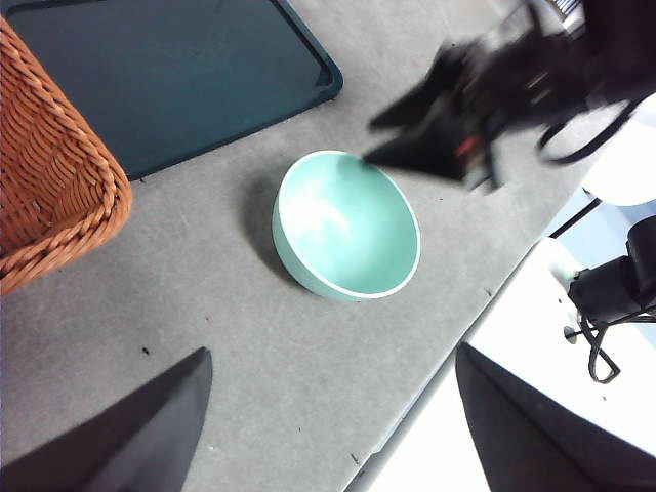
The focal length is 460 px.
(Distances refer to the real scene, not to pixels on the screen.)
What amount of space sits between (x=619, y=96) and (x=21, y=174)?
372mm

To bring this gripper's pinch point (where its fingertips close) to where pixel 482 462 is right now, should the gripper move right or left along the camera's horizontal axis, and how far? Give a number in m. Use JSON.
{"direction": "right", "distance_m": 0.032}

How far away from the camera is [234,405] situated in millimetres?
302

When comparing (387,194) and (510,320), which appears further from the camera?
(510,320)

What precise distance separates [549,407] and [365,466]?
27.6cm

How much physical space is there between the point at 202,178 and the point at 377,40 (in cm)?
31.2

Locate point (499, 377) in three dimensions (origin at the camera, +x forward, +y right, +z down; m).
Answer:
(0.100, 0.035, 0.028)

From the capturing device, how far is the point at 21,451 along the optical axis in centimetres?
24.0

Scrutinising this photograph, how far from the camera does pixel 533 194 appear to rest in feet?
1.901

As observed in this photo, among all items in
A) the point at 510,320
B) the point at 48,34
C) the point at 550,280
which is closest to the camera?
the point at 48,34

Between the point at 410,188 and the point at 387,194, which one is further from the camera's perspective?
the point at 410,188

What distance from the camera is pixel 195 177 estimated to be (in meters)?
0.356

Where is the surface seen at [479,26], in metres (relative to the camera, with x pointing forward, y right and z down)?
(0.694, 0.213, -0.327)

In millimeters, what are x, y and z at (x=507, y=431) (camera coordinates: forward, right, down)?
(92, 34, 36)

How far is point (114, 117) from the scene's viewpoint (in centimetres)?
34.0

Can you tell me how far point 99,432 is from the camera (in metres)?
0.081

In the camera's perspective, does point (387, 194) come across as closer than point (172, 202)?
No

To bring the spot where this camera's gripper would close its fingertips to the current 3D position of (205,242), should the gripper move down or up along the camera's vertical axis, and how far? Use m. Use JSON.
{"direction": "up", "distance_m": 0.033}

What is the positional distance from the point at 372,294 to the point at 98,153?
0.190m

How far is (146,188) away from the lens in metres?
0.333

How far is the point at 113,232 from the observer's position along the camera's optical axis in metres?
0.251

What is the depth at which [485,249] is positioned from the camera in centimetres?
49.1

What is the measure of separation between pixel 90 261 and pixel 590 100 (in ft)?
1.100

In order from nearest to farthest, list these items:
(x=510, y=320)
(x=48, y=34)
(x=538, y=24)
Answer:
(x=538, y=24), (x=48, y=34), (x=510, y=320)

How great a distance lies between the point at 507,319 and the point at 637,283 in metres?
0.131

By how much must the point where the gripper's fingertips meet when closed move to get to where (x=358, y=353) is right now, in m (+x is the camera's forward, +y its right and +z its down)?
(0.241, 0.017, 0.054)

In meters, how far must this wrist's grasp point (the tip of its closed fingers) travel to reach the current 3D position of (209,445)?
0.202
